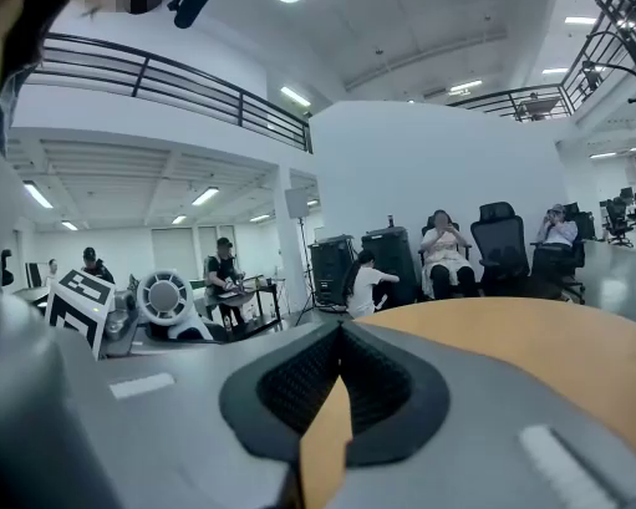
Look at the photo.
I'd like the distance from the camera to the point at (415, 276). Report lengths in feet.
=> ~6.4ft
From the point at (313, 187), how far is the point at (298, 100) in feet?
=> ~7.4ft
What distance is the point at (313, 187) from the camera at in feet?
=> ~13.2ft
